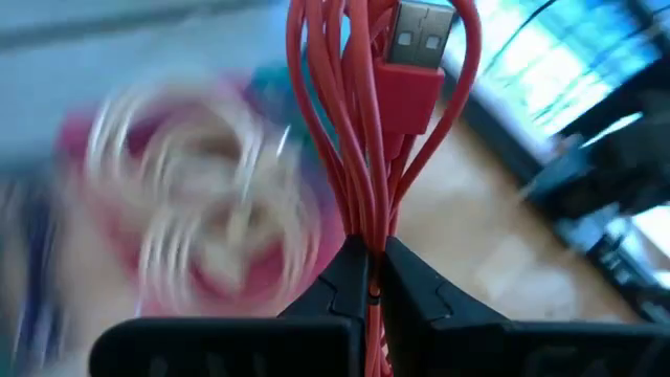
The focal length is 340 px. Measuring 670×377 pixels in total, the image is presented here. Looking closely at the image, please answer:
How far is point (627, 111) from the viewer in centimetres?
77.2

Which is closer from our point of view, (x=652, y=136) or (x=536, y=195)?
(x=652, y=136)

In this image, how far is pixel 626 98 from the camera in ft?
2.523

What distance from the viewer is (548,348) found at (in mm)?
35

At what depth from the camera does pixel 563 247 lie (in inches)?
19.52

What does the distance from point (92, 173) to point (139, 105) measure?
0.070 metres

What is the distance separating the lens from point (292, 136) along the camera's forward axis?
376 mm

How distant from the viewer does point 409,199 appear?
45.8 cm

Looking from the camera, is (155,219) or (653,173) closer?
(155,219)

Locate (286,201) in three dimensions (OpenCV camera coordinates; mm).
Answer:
(-51, 9, 336)

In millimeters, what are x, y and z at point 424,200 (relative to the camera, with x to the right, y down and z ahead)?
(118, 11, 464)

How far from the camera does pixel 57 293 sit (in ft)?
0.931

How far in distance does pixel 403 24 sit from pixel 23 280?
0.347 m

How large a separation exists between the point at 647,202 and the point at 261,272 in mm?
471

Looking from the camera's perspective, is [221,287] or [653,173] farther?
[653,173]

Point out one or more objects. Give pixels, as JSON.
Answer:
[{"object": "bundled red USB cable", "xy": [369, 137]}]

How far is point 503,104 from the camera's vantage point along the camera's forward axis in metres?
0.604

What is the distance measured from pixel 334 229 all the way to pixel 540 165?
392 millimetres
